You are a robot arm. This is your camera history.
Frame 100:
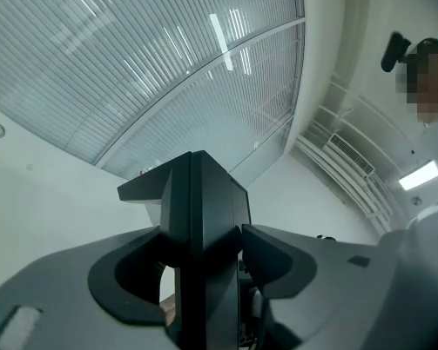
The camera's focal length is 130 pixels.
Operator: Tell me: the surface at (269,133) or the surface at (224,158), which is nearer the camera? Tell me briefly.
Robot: Should be the surface at (224,158).
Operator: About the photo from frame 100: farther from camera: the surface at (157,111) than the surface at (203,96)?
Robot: no
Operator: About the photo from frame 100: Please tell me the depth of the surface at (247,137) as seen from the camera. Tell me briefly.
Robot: 1.22 m from the camera.
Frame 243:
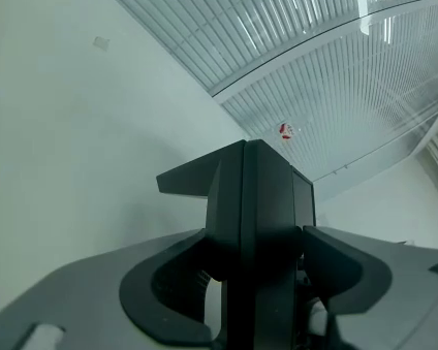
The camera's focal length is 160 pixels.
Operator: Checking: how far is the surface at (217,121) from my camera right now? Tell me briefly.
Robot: Approximately 0.38 m.
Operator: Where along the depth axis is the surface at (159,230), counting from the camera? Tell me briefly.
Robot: It's about 0.15 m away.
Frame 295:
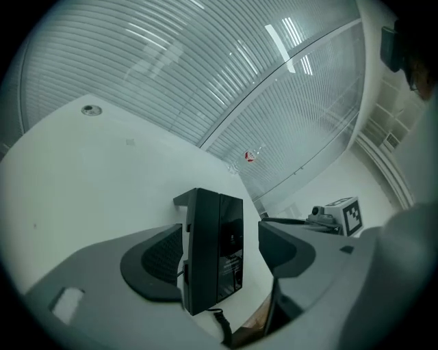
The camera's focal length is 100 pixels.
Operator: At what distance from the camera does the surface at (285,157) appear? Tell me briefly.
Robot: Depth: 0.86 m.
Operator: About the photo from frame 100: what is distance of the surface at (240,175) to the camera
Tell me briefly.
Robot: 1.86 m, roughly.
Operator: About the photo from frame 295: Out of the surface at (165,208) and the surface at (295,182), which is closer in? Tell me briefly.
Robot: the surface at (165,208)
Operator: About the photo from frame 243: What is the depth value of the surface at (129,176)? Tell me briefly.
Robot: About 0.15 m.
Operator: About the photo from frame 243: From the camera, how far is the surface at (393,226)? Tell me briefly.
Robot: Its depth is about 1.34 m.
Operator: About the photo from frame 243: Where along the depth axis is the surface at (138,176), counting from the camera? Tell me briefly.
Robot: It's roughly 0.16 m from the lens.
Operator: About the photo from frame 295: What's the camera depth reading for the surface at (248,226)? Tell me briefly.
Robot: 0.37 m, roughly.
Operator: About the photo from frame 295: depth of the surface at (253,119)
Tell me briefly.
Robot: Estimated at 0.50 m.
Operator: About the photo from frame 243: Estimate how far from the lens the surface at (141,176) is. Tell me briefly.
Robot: It's 0.16 m away.
